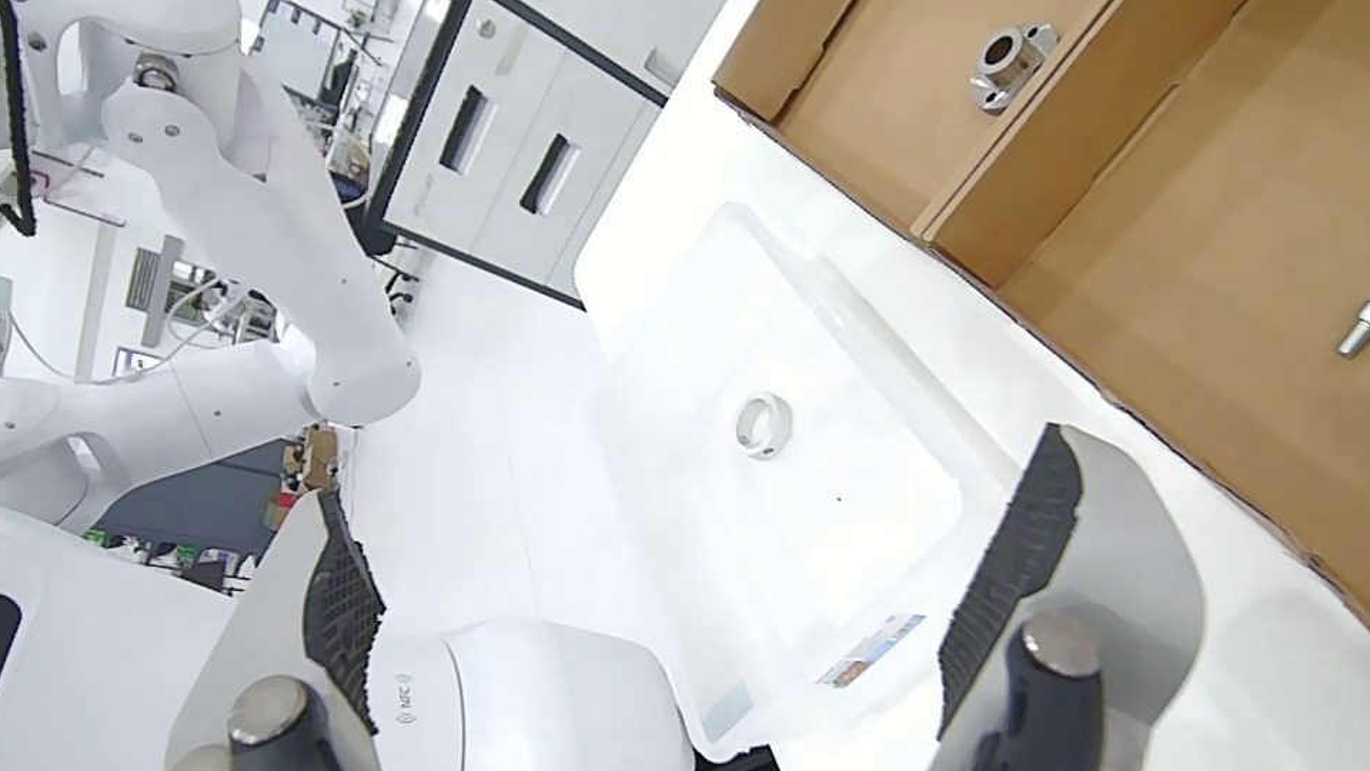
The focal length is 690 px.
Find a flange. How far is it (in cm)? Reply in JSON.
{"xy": [1008, 66], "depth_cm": 39.1}
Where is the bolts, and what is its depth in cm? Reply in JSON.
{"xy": [1366, 329], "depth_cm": 23.9}
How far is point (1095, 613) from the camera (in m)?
0.077
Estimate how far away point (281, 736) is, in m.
0.077
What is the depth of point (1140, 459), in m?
0.302
